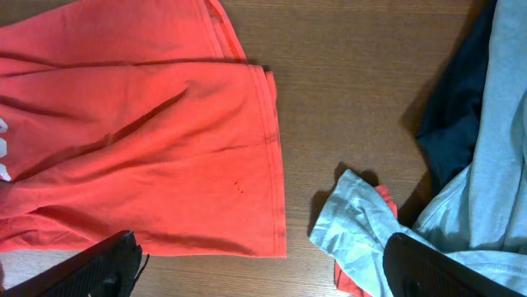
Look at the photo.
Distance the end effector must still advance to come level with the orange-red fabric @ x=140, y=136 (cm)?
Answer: It's 23.6 centimeters.
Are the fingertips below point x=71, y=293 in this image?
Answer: No.
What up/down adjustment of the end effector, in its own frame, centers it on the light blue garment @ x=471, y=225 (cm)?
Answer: You'd move 12.7 centimeters down.
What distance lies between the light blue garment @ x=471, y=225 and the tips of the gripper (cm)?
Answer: Around 30.7 centimeters, I'd say.
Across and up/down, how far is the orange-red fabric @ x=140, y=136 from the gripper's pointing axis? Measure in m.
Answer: It's 0.152 meters left and 0.054 meters down in the gripper's frame.
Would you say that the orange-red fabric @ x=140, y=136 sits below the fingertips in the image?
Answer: No.
